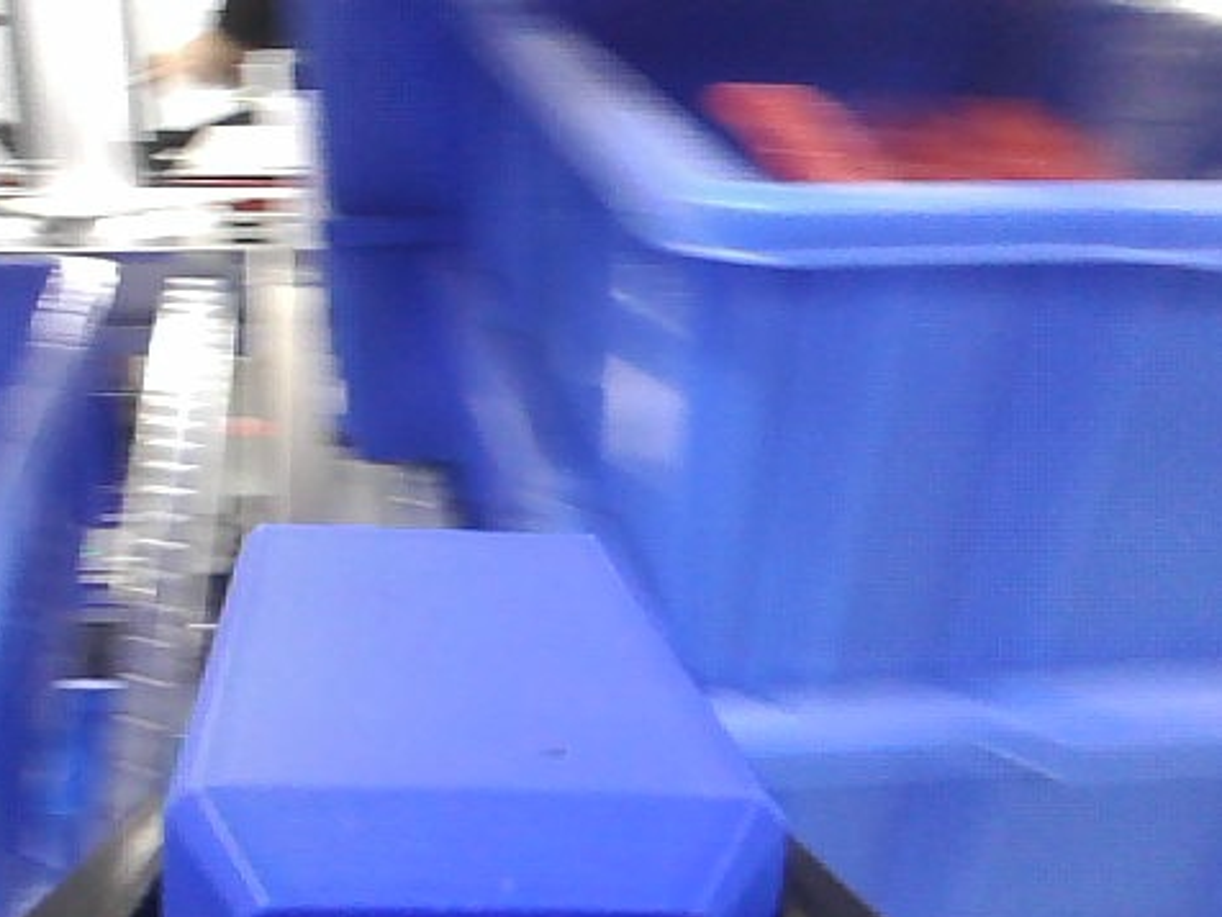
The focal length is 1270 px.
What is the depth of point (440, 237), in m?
0.838
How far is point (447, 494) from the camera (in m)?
0.867
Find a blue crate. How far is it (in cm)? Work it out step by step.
Location: (465, 815)
Edges: (166, 876), (777, 893)
Size in pixels = sqrt((777 - 166)**2 + (893 - 876)**2) = 611 px
Physical size ~ 4.3 cm
Depth = focal length * physical size / size in pixels = 1270 * 4.3 / 611 = 8.9 cm
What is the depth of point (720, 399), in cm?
34.9
